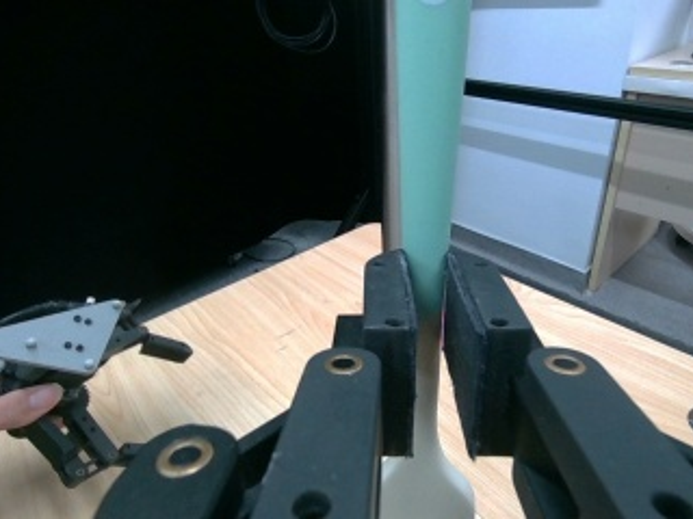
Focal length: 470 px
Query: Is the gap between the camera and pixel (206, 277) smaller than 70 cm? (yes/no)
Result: No.
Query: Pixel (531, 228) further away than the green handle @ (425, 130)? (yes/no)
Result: Yes.
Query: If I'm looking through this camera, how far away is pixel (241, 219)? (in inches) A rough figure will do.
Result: Maybe 64 in.
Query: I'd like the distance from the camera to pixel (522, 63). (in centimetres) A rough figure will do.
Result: It's 145 cm away.
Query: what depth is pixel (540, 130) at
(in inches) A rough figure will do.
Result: Around 59 in.
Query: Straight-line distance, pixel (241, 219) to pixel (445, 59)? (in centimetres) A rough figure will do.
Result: About 158 cm apart.
